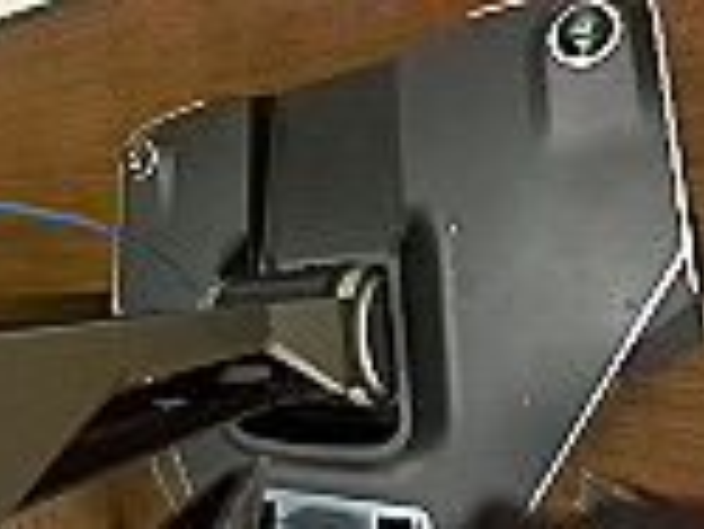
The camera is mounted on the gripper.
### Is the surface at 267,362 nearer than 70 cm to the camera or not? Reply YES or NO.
YES.

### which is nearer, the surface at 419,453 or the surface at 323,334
The surface at 323,334.

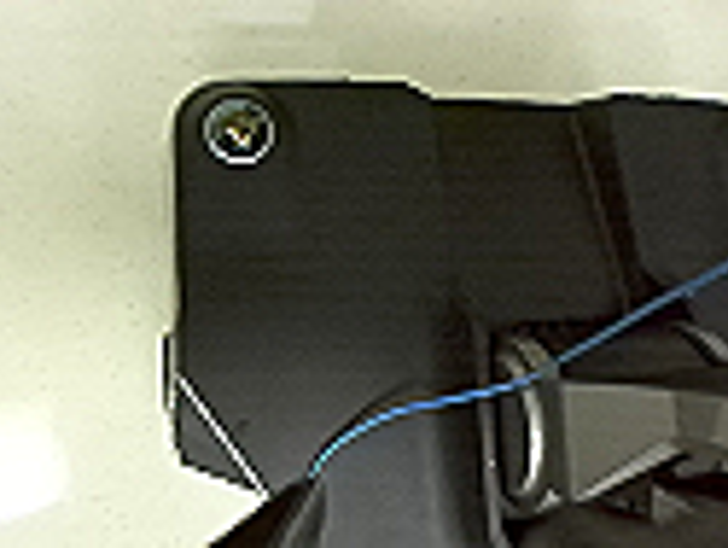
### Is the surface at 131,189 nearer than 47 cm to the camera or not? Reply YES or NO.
NO.

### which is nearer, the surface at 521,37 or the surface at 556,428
The surface at 556,428.

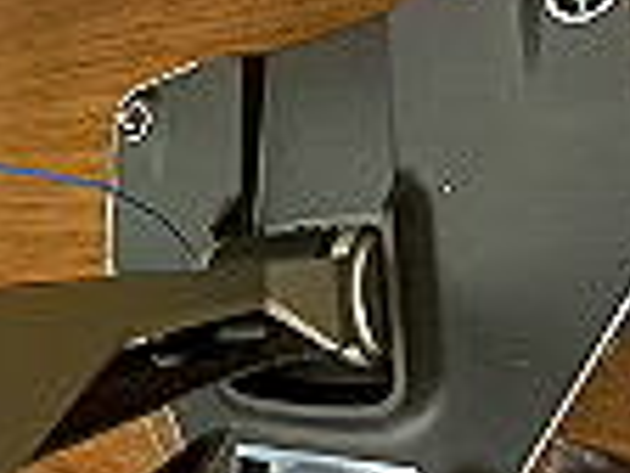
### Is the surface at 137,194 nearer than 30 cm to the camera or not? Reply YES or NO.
NO.

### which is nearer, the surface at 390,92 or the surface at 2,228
The surface at 390,92.

